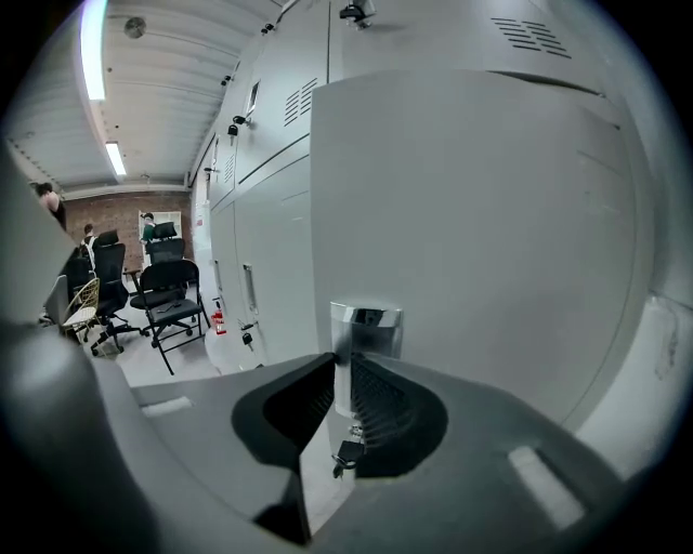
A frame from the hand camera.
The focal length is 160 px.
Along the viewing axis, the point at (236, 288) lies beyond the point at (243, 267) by 5.2 centimeters.
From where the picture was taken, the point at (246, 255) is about 30.2 centimeters away.
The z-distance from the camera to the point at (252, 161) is 24.2 centimeters.
